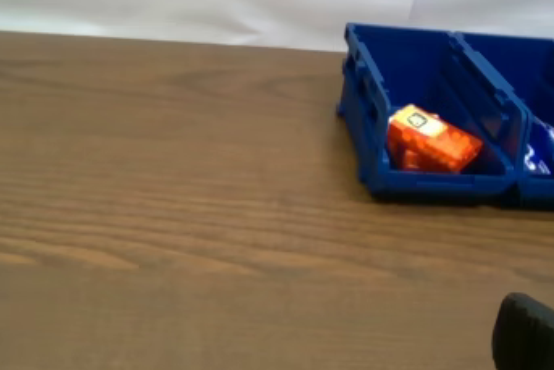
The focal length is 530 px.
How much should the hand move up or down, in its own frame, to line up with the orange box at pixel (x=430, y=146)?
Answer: 10.7 cm down
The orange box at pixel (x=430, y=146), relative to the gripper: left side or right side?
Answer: right
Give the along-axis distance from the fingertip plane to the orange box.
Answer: 27.5 cm
